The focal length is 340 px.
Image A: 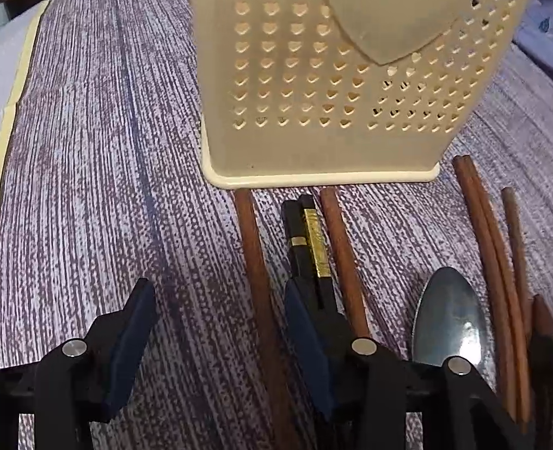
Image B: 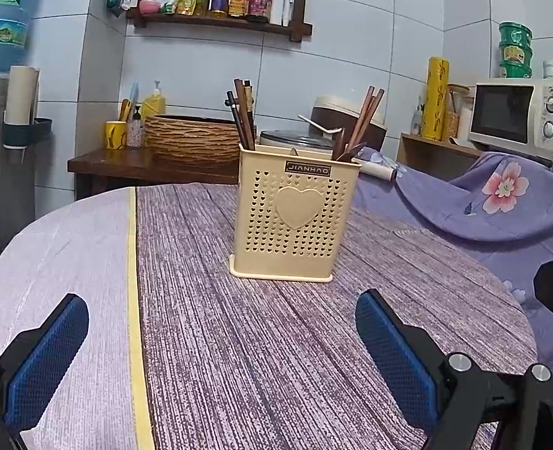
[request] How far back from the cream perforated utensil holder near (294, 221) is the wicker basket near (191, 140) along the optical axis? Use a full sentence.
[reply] Depth-wise, the wicker basket near (191, 140) exceeds the cream perforated utensil holder near (294, 221) by 54.8 cm.
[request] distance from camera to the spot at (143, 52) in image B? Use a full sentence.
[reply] From the lens, the spot at (143, 52) in image B is about 119.0 cm away.
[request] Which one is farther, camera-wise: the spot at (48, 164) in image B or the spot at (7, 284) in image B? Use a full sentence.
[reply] Checking the spot at (48, 164) in image B against the spot at (7, 284) in image B, the farther from the camera turns out to be the spot at (48, 164) in image B.
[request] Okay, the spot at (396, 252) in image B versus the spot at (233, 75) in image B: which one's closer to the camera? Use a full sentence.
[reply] The spot at (396, 252) in image B and the spot at (233, 75) in image B differ in depth, and the closer of them is the spot at (396, 252) in image B.
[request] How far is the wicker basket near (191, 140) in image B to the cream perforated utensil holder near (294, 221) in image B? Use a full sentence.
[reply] The segment joining the wicker basket near (191, 140) in image B and the cream perforated utensil holder near (294, 221) in image B has a length of 66.0 cm.
